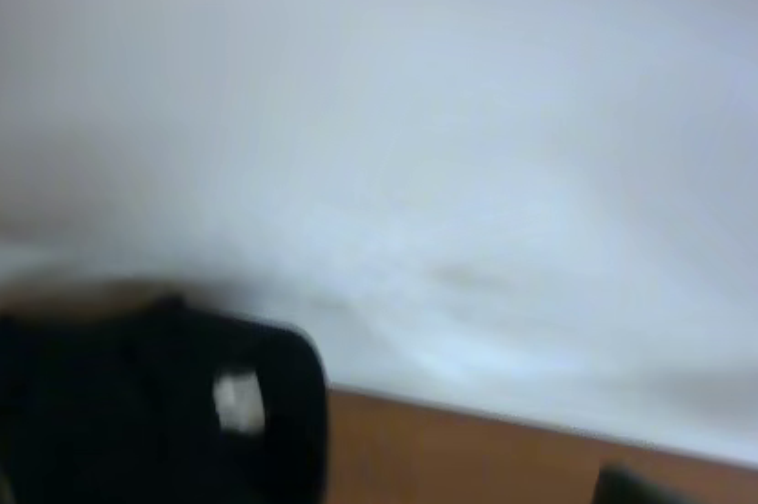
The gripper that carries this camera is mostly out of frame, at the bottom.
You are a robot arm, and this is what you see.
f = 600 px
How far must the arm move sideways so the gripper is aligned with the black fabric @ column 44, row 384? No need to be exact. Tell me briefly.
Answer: Probably 16 centimeters left.
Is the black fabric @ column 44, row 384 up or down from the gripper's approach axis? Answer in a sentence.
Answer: Move down.
